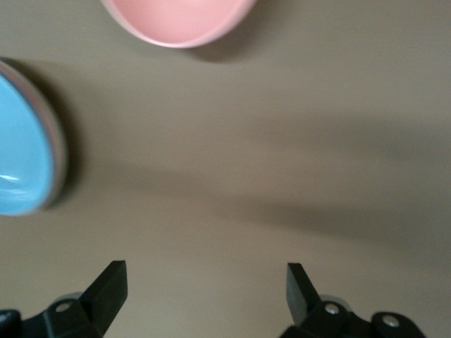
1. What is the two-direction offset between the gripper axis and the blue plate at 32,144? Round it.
left by 22 centimetres, then up by 7 centimetres
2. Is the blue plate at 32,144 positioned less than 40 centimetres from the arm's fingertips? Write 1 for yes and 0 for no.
1
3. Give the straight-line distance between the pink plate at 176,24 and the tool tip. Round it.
21 centimetres
